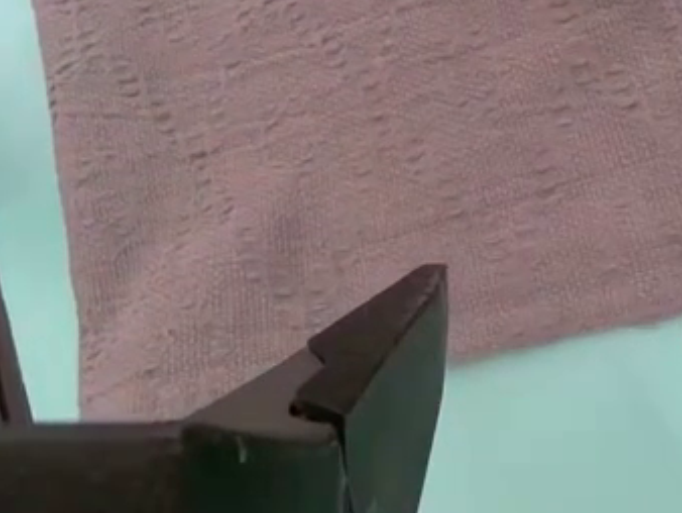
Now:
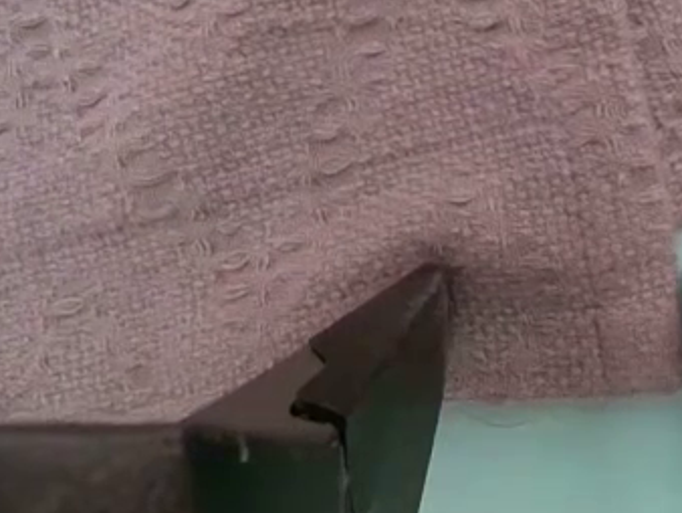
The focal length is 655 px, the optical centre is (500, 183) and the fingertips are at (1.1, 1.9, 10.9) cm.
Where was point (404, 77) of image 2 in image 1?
[583, 136]
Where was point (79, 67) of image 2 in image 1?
[406, 138]
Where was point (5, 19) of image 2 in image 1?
[364, 115]
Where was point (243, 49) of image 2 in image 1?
[497, 126]
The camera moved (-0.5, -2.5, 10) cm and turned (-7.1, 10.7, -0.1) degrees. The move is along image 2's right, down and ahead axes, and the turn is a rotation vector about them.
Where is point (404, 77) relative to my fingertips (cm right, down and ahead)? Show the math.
Match in image 1: (583, 136)
Lens distortion: too large to triangulate
Estimated depth ≈ 11.5 cm
Right of the camera = (x − centre x) × depth / focal length = (404 − 500) × 11.5 / 655 = -1.7 cm
Down from the camera = (y − centre y) × depth / focal length = (77 − 183) × 11.5 / 655 = -1.9 cm
From the fingertips = (right, down, depth) − fingertips = (-1.7, -1.9, 11.5) − (1.1, 1.9, 10.9) = (-2.8, -3.8, 0.6) cm
Would the fingertips close on that exact spot? no
